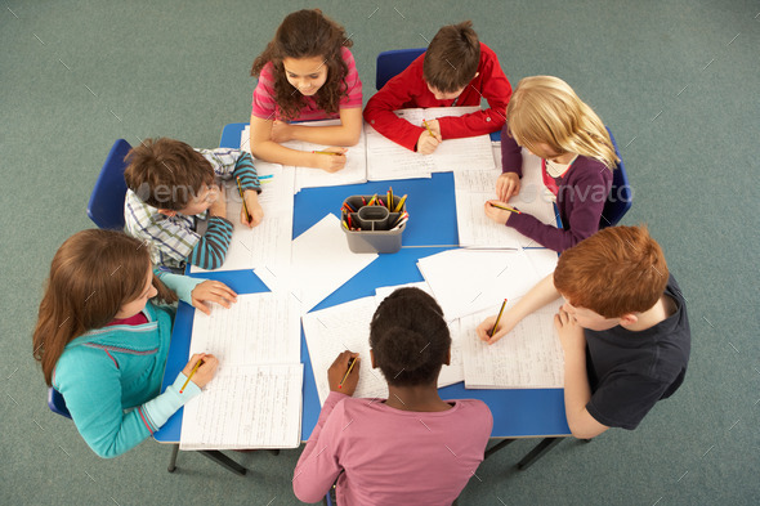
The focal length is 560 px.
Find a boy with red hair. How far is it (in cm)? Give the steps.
Position in the image: (612, 327)
Endpoints: (607, 229), (617, 425)
Size in pixels = sqrt((617 - 607)**2 + (425 - 229)**2) = 196 px
Actual size ~ 46.1 cm
Depth = focal length * actual size / size in pixels = 560 * 46.1 / 196 = 131.7 cm
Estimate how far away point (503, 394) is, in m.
1.381
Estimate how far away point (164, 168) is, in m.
1.503
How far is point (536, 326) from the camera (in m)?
1.464
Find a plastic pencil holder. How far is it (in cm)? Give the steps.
Position in the image: (372, 225)
Endpoints: (343, 214), (401, 234)
Size in pixels = sqrt((401 - 343)**2 + (234 - 214)**2) = 61 px
Actual size ~ 16.5 cm
Depth = focal length * actual size / size in pixels = 560 * 16.5 / 61 = 151.5 cm
